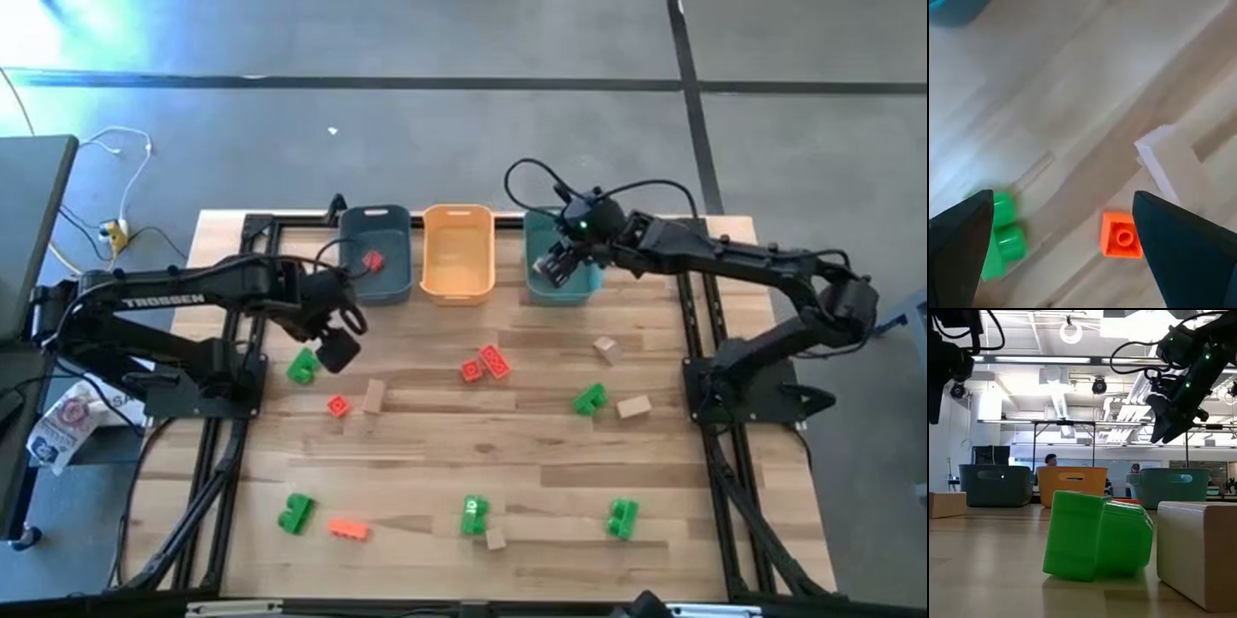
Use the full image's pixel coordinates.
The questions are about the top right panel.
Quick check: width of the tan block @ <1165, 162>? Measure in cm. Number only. 4
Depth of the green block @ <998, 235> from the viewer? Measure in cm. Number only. 22
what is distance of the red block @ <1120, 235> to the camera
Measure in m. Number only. 0.23
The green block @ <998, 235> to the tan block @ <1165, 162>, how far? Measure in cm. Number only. 15
